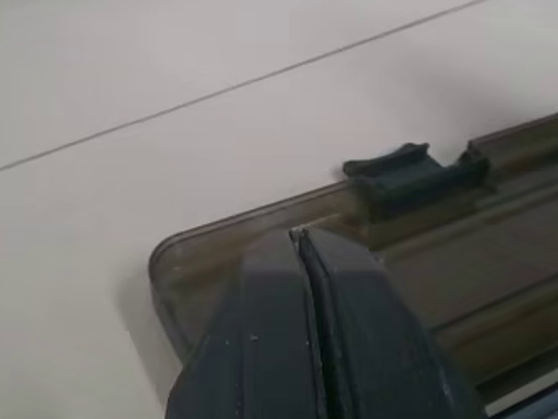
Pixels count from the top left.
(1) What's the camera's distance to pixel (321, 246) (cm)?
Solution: It's about 8.4 cm away.
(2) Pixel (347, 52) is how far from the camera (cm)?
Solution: I'd estimate 30.7 cm.
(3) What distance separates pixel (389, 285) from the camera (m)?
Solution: Close to 0.077 m.
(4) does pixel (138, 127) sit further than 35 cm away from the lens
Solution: No.
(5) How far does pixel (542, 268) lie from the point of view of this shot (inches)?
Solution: Estimated at 8.2 in.
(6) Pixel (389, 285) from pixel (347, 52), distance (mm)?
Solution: The distance is about 244 mm.
